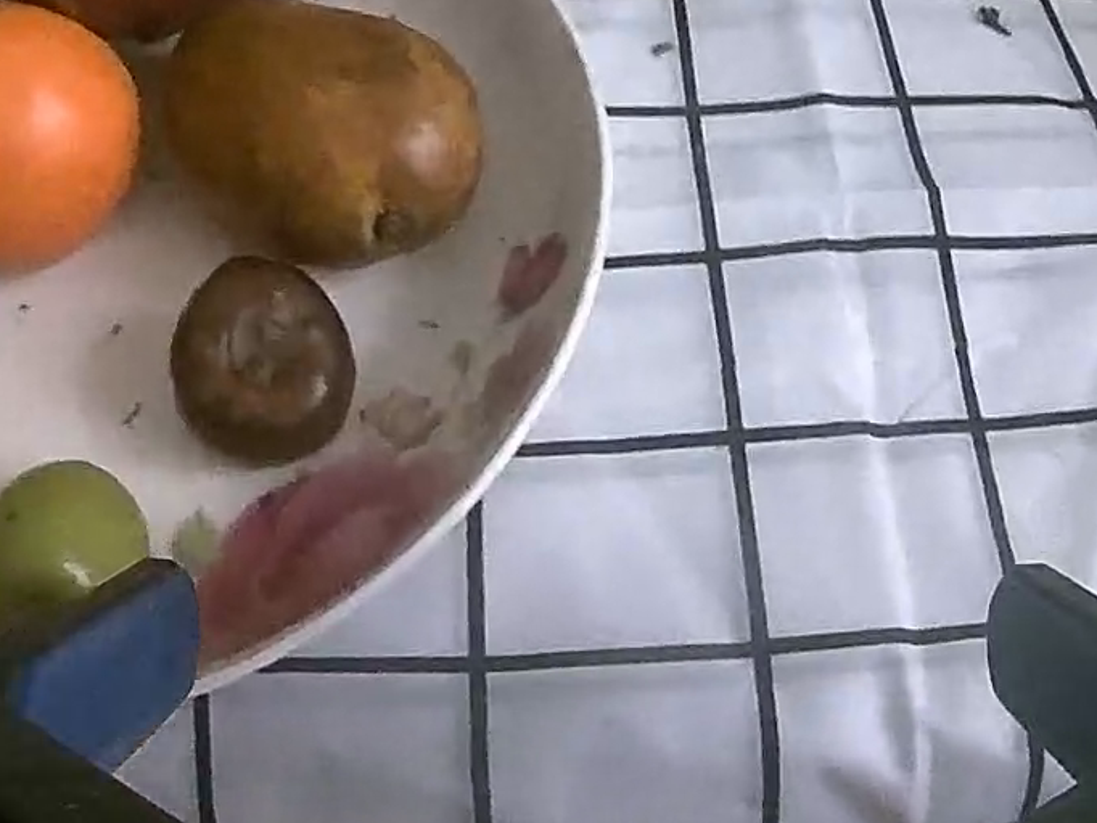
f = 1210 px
To push the brown pear off the farther of the photo's left and right edges, which side of it do I poke, left or right?
=> Left
If this photo were flipped top-to-bottom, on which side of centre would the brown pear be: right or left?
=> Left
